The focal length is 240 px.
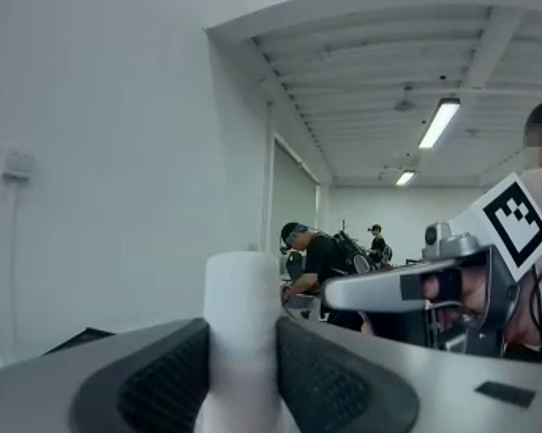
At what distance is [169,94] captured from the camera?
1.05 meters

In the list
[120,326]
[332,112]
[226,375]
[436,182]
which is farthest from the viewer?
[436,182]

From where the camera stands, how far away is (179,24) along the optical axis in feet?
3.43

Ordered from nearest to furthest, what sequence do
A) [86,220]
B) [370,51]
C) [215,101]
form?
1. [86,220]
2. [215,101]
3. [370,51]

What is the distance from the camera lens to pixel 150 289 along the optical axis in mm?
1014

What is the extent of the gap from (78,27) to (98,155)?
0.51 meters

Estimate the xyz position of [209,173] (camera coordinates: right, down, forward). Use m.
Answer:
(-0.379, -0.271, 1.427)

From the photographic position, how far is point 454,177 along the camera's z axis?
4463 millimetres

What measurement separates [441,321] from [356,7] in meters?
1.63

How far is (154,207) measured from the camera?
1019mm

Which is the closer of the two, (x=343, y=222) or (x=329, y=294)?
(x=329, y=294)

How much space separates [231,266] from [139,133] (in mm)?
1044

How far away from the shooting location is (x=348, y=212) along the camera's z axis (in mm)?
5537

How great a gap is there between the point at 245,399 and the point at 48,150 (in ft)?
2.90

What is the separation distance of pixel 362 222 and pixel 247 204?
4.15m

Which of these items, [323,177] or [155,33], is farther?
[323,177]

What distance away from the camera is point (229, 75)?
1591 mm

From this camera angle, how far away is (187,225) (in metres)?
1.26

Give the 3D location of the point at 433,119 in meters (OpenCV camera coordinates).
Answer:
(1.675, -0.952, 2.126)

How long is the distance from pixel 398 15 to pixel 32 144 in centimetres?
219.8

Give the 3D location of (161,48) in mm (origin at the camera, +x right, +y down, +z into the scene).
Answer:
(-527, -853, 958)

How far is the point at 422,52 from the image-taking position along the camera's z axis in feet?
5.26

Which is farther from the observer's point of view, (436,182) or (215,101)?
(436,182)
